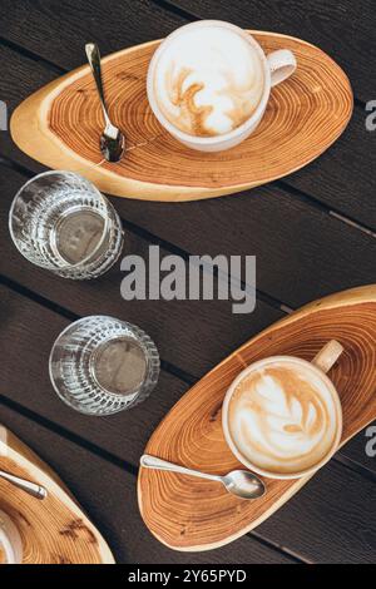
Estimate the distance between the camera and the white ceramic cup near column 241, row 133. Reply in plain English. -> Close to 86.2 cm.
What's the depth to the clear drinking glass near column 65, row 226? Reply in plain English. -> Roughly 93.8 cm.
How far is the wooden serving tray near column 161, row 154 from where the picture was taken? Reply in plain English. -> The camera is 91.1 cm from the wooden serving tray near column 161, row 154.
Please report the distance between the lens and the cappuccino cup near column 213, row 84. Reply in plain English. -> I'd say 86.9 cm.
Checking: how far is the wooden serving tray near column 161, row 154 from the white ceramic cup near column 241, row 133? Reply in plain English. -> Approximately 8.5 cm.
